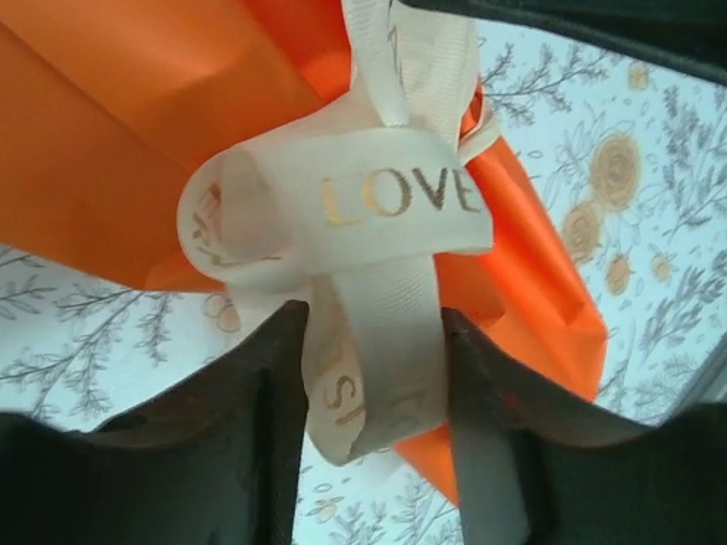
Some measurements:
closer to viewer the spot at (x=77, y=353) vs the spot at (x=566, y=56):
spot at (x=77, y=353)
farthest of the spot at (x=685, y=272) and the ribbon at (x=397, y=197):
spot at (x=685, y=272)
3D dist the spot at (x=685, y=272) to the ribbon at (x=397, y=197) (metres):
0.297
